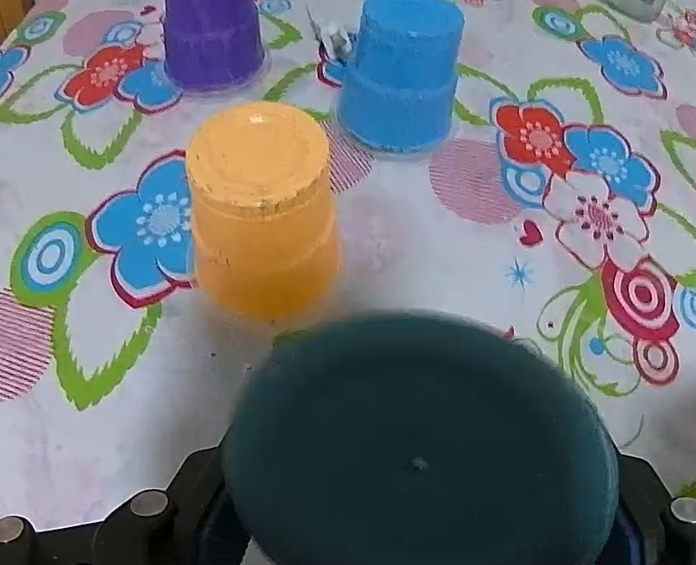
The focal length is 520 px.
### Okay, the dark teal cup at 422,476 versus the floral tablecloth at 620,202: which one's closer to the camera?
the dark teal cup

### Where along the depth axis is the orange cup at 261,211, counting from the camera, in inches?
6.8 inches

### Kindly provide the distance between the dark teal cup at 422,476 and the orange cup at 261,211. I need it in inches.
4.6 inches

